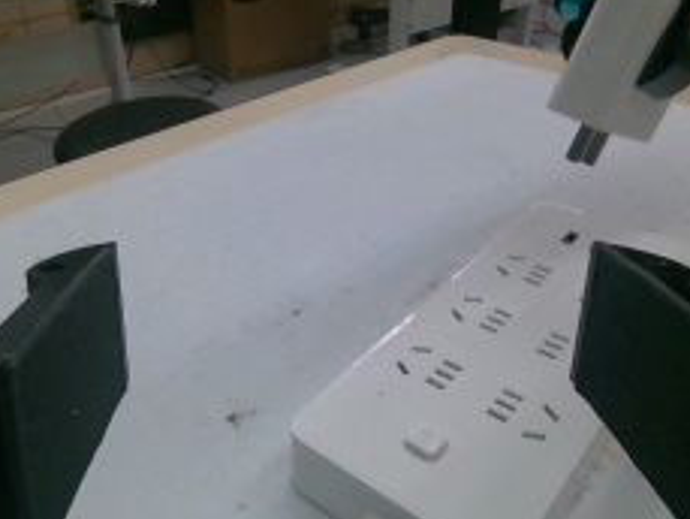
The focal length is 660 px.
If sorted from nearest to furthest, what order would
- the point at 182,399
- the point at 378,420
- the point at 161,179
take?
1. the point at 378,420
2. the point at 182,399
3. the point at 161,179

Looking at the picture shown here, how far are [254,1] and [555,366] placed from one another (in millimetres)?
2585

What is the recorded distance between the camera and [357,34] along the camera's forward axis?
3.164 m

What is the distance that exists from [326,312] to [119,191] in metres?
0.198

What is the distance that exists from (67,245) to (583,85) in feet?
0.960

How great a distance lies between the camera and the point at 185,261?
1.219ft

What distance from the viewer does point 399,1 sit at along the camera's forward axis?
7.619 feet

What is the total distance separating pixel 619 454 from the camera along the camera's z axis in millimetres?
261

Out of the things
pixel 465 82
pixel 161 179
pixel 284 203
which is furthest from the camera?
pixel 465 82

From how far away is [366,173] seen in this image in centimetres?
46.5

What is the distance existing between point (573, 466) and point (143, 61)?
2718 millimetres

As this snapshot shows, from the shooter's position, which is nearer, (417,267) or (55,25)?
(417,267)

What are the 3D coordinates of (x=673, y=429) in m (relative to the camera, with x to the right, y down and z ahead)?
(0.042, 0.022, 0.086)

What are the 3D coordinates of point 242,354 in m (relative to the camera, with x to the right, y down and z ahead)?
(-0.049, 0.045, 0.305)

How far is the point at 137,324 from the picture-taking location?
0.323 metres

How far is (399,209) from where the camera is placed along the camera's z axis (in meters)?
0.422

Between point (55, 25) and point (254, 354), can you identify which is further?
point (55, 25)

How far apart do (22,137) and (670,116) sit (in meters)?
2.161

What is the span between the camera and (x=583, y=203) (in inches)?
16.94

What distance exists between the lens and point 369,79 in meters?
0.687

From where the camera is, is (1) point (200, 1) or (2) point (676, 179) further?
(1) point (200, 1)

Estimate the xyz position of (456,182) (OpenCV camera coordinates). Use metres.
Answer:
(0.074, -0.052, 0.454)

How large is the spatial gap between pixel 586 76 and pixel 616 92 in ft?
0.040
